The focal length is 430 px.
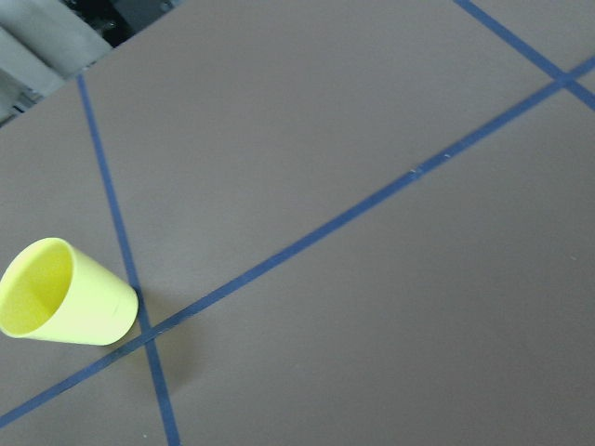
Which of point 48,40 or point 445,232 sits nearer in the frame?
point 445,232

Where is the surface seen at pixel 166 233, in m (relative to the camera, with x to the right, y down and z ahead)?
(-0.124, 0.008, 0.409)

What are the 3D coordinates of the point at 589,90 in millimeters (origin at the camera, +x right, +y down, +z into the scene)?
(221, -102, 326)

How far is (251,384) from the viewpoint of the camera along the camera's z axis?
0.318 metres

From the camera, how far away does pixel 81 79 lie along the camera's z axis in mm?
573

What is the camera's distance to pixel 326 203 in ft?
1.191

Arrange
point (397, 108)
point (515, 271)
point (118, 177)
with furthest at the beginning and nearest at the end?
1. point (118, 177)
2. point (397, 108)
3. point (515, 271)

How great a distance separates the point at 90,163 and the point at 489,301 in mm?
434

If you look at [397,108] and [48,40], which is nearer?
[397,108]

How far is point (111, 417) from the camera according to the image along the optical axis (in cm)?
34.5

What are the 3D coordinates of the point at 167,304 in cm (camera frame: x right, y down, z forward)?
(-11.2, 6.8, 37.4)

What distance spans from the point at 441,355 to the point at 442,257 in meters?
0.068

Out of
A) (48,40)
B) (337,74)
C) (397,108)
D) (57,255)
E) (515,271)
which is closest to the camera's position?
(515,271)

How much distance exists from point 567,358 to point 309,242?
191 mm

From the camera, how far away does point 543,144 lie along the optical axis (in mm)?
321

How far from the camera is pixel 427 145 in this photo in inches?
13.96

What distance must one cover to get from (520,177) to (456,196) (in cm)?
4.6

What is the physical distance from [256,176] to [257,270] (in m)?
0.095

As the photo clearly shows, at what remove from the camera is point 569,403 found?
0.815 feet

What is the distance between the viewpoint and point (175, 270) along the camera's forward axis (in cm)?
38.7

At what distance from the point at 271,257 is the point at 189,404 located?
12.8 cm

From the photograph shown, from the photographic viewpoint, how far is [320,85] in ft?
1.392
